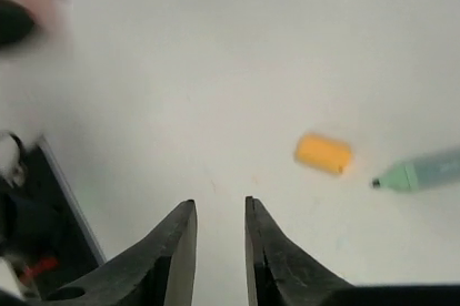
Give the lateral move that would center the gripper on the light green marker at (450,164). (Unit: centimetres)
Best guess: 15.6 cm right.

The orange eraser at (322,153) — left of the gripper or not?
No

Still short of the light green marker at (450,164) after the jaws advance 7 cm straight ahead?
Yes

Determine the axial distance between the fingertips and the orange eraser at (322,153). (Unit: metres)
About 0.138 m, forward only.

